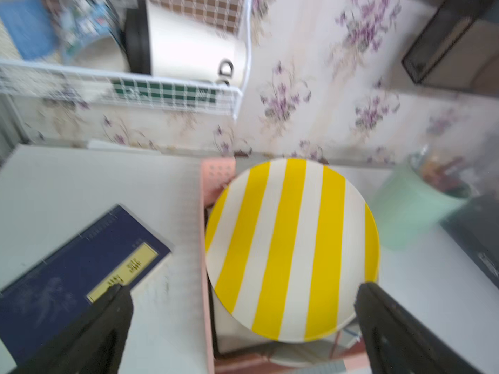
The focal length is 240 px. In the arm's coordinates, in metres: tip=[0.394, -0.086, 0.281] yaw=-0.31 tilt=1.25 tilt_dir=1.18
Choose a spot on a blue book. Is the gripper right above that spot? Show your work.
Blue book: pixel (114, 253)
Where the gripper would land: (193, 370)
Gap right in the picture ≈ -0.134 m
Gap up in the picture ≈ 0.122 m
Picture right, in the arm's axes = (cos(yaw), sin(yaw)) = (cos(-0.31), sin(-0.31)) = (0.952, -0.305)
Picture up, in the arm's axes = (-sin(yaw), cos(yaw)) = (0.305, 0.952)
Move = gap right × picture right + gap up × picture up = -0.134 × (0.952, -0.305) + 0.122 × (0.305, 0.952) = (-0.090, 0.157) m
Goal = tip + move = (0.394, -0.086) + (-0.090, 0.157) = (0.304, 0.071) m
Length of the move = √((-0.090)² + 0.157²) = 0.181 m
Lined up (within 0.02 m)? 0.181 ≥ 0.02, so no
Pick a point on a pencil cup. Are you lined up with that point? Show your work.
Pencil cup: pixel (406, 205)
Where the gripper would land: (193, 370)
Gap right in the picture ≈ 0.320 m
Gap up in the picture ≈ 0.199 m
Picture right, in the arm's axes = (cos(yaw), sin(yaw)) = (cos(-0.31), sin(-0.31)) = (0.952, -0.305)
Picture up, in the arm's axes = (-sin(yaw), cos(yaw)) = (0.305, 0.952)
Move = gap right × picture right + gap up × picture up = 0.320 × (0.952, -0.305) + 0.199 × (0.305, 0.952) = (0.365, 0.092) m
Goal = tip + move = (0.394, -0.086) + (0.365, 0.092) = (0.759, 0.006) m
Length of the move = √(0.365² + 0.092²) = 0.376 m
Lined up (within 0.02 m)? 0.376 ≥ 0.02, so no
